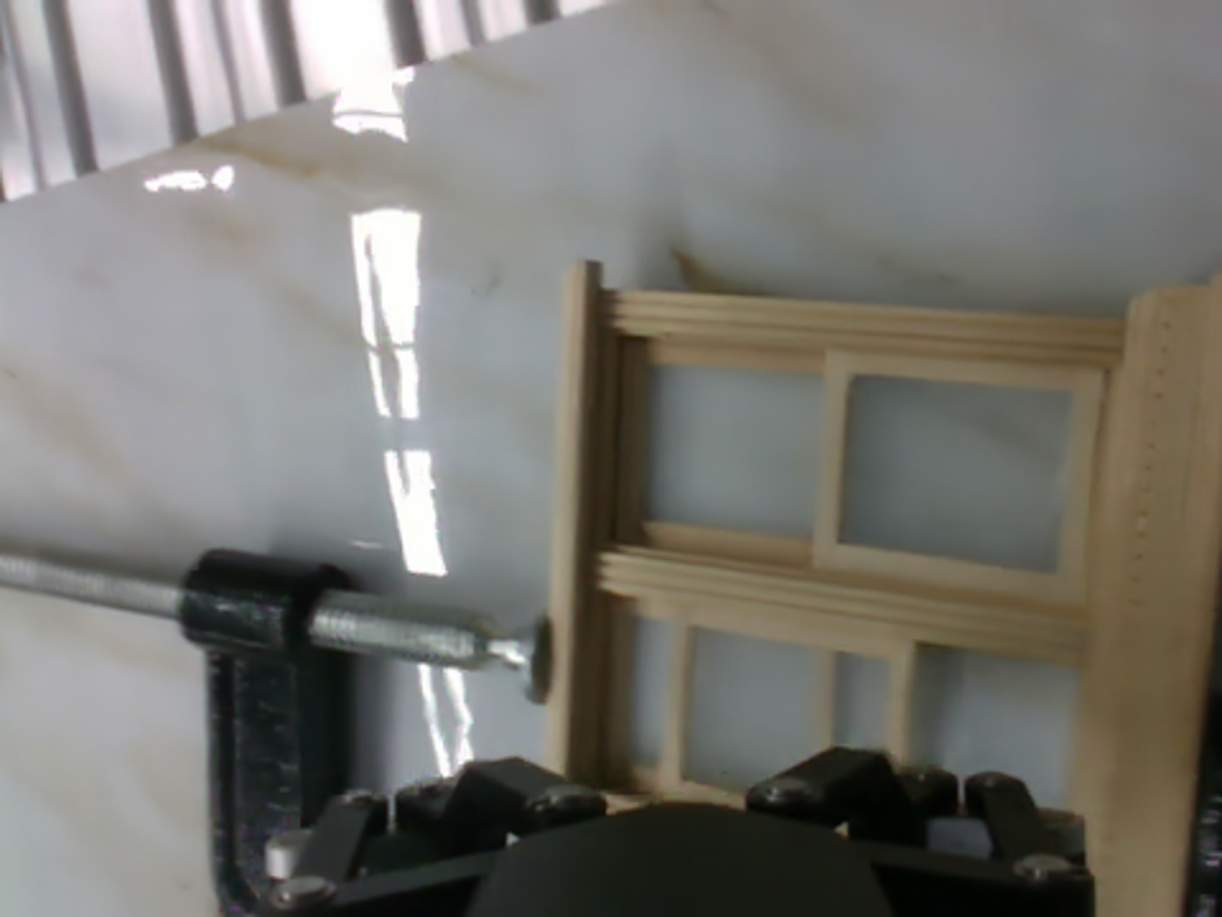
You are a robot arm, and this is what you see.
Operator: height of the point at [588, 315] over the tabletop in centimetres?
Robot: 2.2
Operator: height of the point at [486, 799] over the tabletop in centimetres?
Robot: 14.3
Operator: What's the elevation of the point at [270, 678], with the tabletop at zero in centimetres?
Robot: 1.9
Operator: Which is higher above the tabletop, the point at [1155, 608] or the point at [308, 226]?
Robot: point at [1155, 608]
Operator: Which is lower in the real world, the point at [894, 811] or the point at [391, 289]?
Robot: point at [391, 289]
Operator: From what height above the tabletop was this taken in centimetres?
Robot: 26.5
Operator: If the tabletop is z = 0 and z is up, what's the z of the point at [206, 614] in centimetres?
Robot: 2.8
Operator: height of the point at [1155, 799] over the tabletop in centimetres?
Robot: 2.4
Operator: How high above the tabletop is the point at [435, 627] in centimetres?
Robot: 2.0
